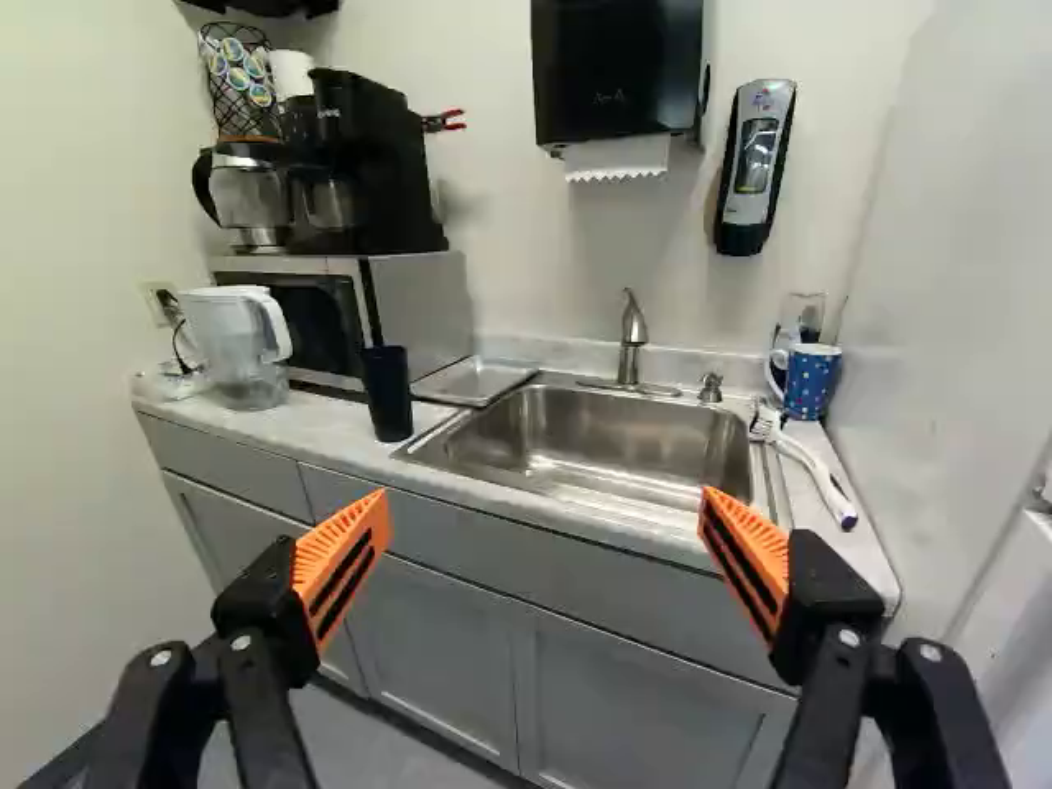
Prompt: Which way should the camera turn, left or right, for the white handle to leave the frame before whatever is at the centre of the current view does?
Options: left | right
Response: left

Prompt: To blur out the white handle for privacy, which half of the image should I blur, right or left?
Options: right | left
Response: right

